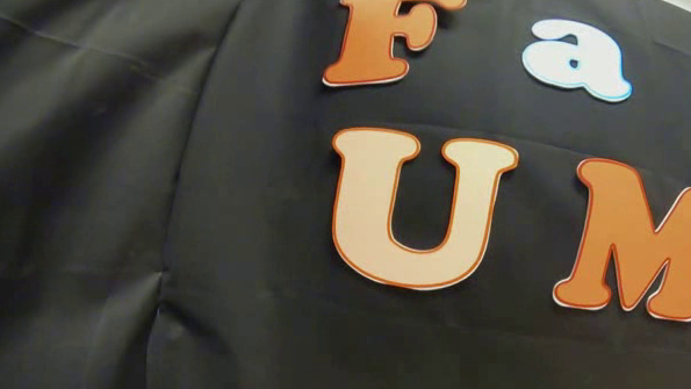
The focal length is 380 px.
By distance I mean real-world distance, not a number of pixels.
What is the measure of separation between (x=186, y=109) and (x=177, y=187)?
17.6cm

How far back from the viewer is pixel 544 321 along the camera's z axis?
0.537m

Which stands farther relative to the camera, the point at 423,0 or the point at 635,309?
the point at 423,0

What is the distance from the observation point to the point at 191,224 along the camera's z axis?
0.654 meters

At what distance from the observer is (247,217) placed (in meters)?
0.662

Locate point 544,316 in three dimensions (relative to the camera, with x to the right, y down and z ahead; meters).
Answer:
(0.340, 0.229, 0.538)

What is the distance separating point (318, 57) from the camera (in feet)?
2.369

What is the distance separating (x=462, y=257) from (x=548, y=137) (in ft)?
0.966

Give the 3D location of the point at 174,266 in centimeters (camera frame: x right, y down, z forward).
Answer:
(-32.5, 13.1, 63.6)

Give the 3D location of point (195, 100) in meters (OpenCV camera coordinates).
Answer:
(-0.311, -0.233, 0.707)

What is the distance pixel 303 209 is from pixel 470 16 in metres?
0.563

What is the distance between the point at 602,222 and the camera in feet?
1.729

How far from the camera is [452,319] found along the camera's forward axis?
0.575 metres

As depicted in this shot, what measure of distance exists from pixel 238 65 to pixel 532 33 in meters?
0.597

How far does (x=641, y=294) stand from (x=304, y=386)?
66.6 cm

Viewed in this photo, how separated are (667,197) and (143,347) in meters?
1.047

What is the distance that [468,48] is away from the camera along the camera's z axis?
66.4cm

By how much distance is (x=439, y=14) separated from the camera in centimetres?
69.2

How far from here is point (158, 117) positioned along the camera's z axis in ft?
2.105
